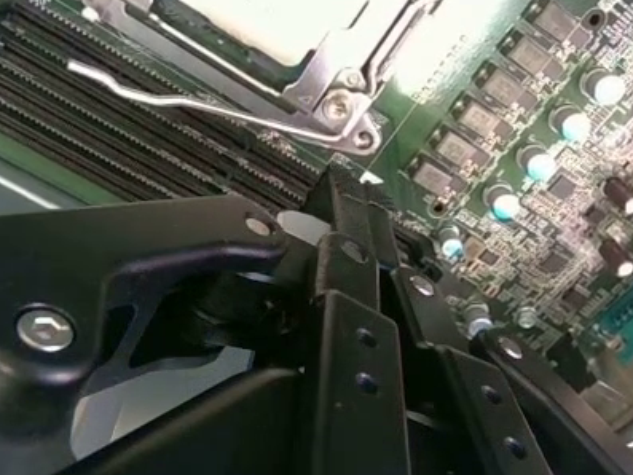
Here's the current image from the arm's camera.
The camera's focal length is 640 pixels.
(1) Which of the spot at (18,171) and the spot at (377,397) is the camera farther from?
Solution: The spot at (18,171).
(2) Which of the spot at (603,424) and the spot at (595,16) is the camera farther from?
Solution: The spot at (595,16).
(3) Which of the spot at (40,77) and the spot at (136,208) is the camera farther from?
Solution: The spot at (40,77).
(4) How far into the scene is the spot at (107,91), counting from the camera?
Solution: 173 millimetres.
